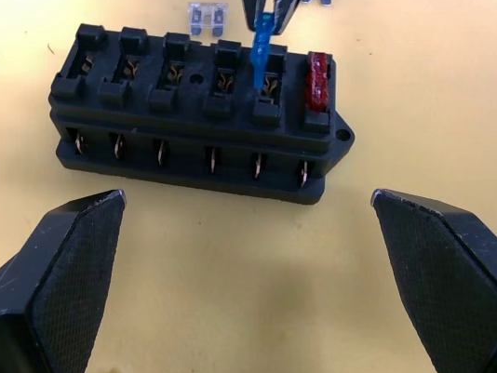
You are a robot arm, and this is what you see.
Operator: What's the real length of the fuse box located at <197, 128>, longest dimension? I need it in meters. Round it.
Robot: Somewhere around 0.10 meters.
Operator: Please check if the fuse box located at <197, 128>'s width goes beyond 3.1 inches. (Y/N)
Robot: N.
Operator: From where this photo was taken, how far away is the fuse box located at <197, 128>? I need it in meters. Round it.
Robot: About 0.11 meters.
